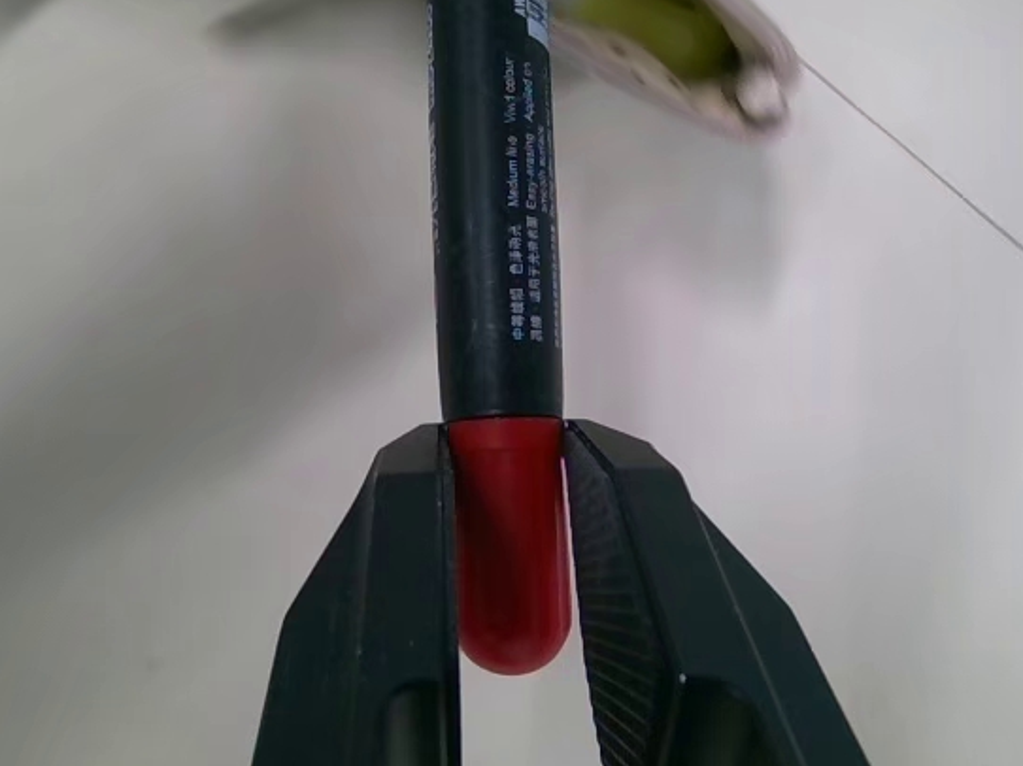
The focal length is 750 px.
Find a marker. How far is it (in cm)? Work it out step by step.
Pixel: (489, 19)
Endpoints: (436, 301), (557, 296)
Size in pixels = √((557 − 436)² + (301 − 296)²) = 121 px
True size ≈ 1.6 cm
Depth = focal length × true size / size in pixels = 750 × 1.6 / 121 = 9.9 cm
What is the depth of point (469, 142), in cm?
10.0
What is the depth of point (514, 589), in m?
0.096
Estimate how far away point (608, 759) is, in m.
0.074
